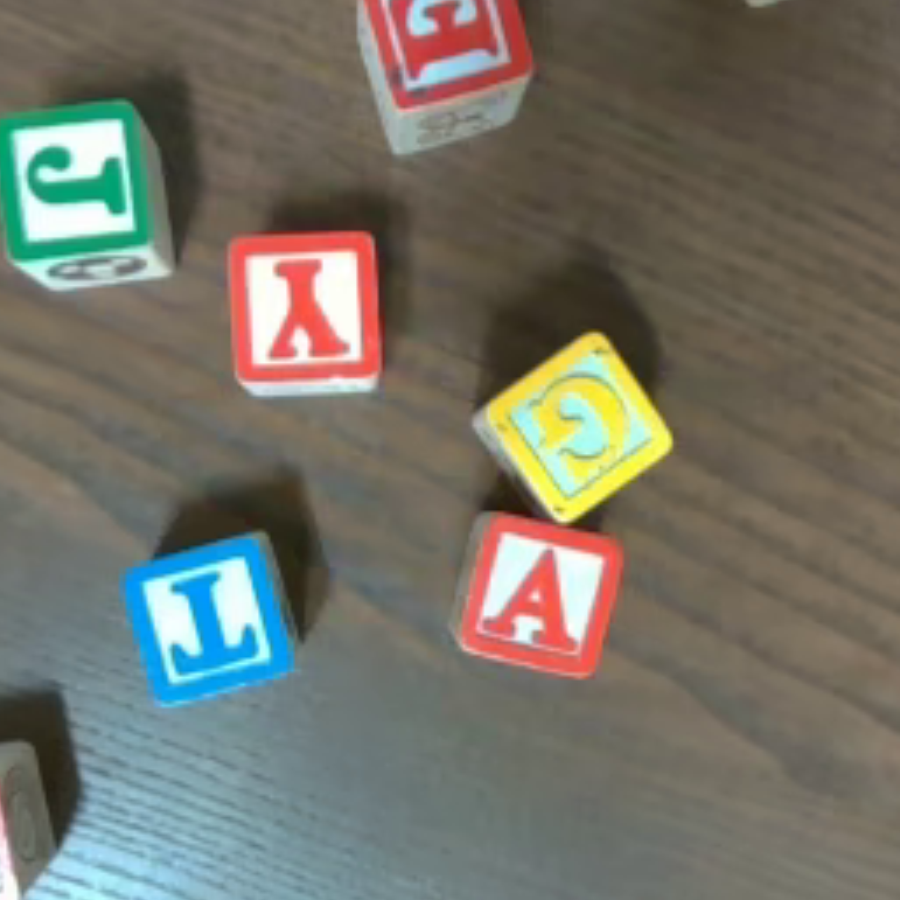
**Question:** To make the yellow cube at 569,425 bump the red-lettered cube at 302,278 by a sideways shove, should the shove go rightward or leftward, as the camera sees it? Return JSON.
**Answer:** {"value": "leftward"}

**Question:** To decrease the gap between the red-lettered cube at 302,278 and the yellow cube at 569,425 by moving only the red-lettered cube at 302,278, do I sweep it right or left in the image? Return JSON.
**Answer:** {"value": "right"}

